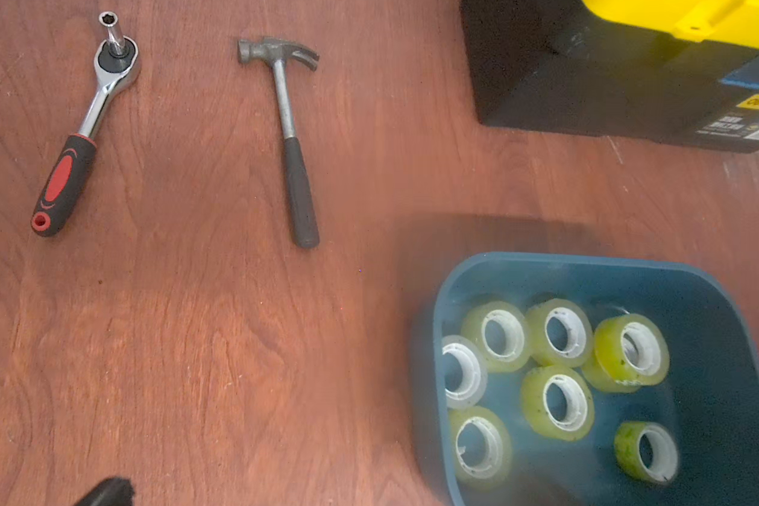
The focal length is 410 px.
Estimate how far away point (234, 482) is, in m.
0.255
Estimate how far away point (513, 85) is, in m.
0.317
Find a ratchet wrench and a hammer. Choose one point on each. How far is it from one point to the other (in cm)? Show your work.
Ratchet wrench: at (116, 56), depth ≈ 30.1 cm
Hammer: at (273, 49), depth ≈ 33.0 cm
Offset across the image ≈ 11.4 cm
Depth offset = 33.0 - 30.1 = 2.9 cm
Straight-line distance = sqrt(offset across the image^2 + depth offset^2) = sqrt(11.4^2 + 2.9^2) = 11.8 cm
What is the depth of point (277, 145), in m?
0.325
